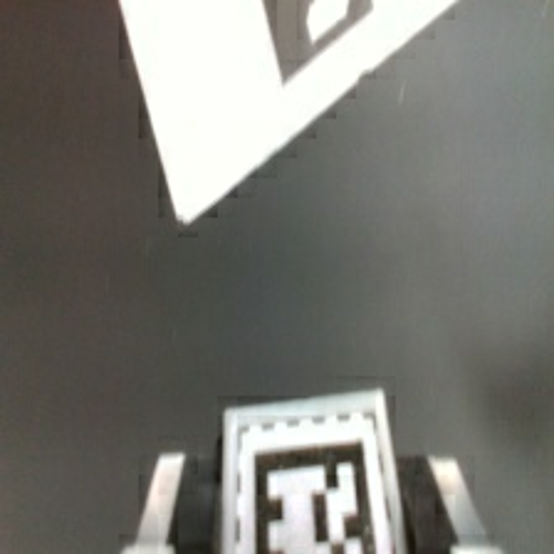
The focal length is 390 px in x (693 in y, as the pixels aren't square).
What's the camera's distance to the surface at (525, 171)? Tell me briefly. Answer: 184 millimetres, roughly.
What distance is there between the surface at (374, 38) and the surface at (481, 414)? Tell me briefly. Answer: Best guess: 107 millimetres.
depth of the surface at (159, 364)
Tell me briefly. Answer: Looks like 157 millimetres.
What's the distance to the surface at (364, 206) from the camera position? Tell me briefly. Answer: Roughly 171 millimetres from the viewpoint.
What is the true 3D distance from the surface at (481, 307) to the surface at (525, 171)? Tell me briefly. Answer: approx 43 millimetres
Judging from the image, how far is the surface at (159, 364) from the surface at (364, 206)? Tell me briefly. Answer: About 94 millimetres, straight-line.
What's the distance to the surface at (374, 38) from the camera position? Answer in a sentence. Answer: Its depth is about 171 millimetres.
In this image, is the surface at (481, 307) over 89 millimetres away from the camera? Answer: Yep
